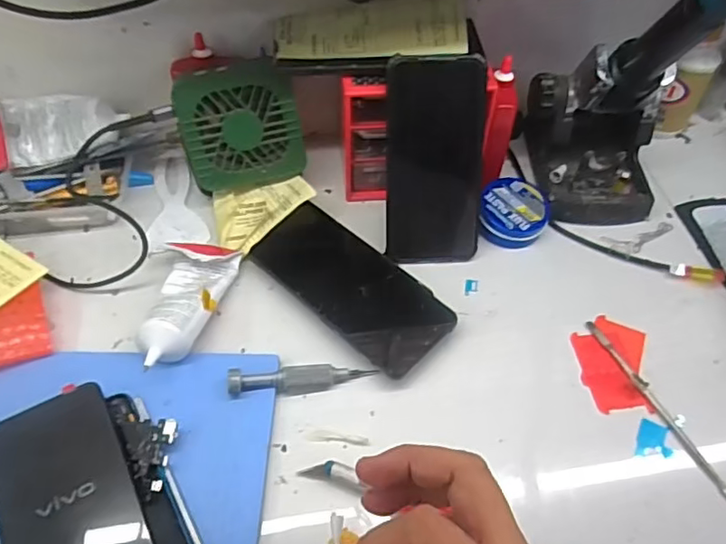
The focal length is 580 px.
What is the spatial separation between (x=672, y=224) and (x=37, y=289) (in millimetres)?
546

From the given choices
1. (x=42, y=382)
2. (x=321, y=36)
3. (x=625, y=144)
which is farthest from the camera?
(x=625, y=144)

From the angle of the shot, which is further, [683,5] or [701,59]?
[701,59]

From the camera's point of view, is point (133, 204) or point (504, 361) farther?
point (133, 204)

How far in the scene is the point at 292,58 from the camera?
0.458 m

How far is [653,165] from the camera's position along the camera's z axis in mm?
587

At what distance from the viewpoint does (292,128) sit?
19.59 inches

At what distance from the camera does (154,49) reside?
500 millimetres

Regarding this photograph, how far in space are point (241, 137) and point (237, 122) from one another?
0.013m

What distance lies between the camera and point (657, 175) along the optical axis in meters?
0.575

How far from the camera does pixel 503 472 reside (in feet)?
1.282

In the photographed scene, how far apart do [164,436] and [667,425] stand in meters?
0.348

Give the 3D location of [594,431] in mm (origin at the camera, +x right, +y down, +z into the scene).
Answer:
(167, 115, 409)

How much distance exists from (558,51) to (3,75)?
0.530 metres

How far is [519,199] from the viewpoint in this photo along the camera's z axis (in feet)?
1.671

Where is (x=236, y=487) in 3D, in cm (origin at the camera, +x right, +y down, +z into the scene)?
(-8.0, 13.7, 37.2)

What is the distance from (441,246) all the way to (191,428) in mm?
240

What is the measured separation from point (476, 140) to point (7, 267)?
37.6cm

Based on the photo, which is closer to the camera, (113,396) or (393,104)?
(113,396)

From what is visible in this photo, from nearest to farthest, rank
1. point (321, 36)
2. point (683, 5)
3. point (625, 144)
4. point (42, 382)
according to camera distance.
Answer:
point (683, 5)
point (42, 382)
point (321, 36)
point (625, 144)

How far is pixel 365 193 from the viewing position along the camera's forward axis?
538mm

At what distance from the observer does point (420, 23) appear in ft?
1.525

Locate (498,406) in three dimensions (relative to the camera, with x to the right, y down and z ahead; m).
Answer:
(0.100, 0.099, 0.421)
